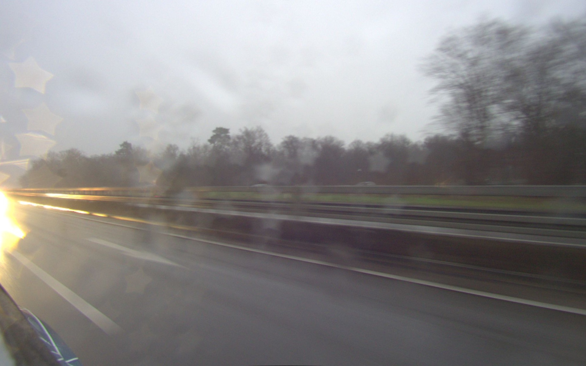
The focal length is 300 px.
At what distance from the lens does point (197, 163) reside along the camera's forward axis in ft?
249

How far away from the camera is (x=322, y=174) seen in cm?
7018

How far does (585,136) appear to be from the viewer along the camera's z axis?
78.9 feet

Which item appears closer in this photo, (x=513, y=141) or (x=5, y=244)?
(x=5, y=244)

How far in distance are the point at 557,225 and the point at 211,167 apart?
248 ft

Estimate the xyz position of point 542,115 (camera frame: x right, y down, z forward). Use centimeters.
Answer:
(2085, -529, 2498)

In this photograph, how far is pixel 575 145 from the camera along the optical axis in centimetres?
2467

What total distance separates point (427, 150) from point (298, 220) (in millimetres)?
5004

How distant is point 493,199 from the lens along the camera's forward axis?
572cm

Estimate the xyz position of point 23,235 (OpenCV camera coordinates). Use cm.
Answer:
(-847, 166, 975)

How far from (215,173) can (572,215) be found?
74941 millimetres

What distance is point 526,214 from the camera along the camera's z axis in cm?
524

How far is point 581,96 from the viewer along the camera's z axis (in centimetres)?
2178

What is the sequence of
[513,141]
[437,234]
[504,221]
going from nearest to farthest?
[504,221] < [437,234] < [513,141]

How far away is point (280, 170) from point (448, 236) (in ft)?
210

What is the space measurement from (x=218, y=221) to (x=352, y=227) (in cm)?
506

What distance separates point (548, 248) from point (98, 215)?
1830cm

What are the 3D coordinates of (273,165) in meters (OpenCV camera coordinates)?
(-3.61, -3.90, 73.55)

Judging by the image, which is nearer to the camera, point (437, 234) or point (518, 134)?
point (437, 234)

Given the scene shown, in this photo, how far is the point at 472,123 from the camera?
29579 mm

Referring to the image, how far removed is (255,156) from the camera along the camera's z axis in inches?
2877

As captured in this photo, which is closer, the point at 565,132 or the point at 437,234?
the point at 437,234

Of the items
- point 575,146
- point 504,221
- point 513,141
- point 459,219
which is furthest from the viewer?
point 513,141
